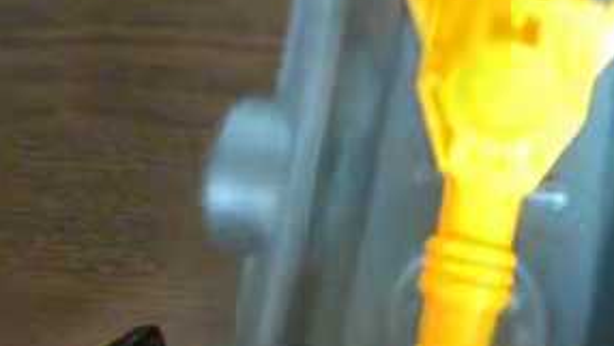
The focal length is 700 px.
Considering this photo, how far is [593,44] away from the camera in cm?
4.9

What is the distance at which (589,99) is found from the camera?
5.4cm

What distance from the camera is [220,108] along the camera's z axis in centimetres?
13.2

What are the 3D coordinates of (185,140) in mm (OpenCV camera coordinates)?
(-21, -6, 134)

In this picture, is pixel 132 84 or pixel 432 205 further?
pixel 132 84

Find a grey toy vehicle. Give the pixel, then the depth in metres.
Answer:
(359, 157), 0.058 metres

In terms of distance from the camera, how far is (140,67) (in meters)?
0.136

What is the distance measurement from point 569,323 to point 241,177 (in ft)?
0.098

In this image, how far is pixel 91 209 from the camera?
0.454 feet

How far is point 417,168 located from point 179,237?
0.086m

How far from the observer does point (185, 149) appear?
0.134 meters

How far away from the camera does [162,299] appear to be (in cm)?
13.5

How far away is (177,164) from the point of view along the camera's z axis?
0.440 feet

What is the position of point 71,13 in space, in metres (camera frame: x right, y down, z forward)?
(-0.044, -0.030, 0.139)

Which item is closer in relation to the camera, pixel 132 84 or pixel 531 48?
pixel 531 48
